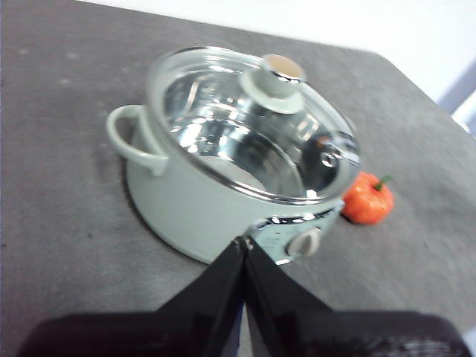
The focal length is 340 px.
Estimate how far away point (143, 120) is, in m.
0.315
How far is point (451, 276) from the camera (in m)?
0.506
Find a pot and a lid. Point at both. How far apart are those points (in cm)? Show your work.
Pot: pixel (236, 152), depth ≈ 48.7 cm
Lid: pixel (230, 126), depth ≈ 46.6 cm
Offset across the image ≈ 3.4 cm
Depth offset = 48.7 - 46.6 = 2.1 cm
Total distance = sqrt(offset across the image^2 + depth offset^2) = sqrt(3.4^2 + 2.1^2) = 4.0 cm
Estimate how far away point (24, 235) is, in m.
0.330
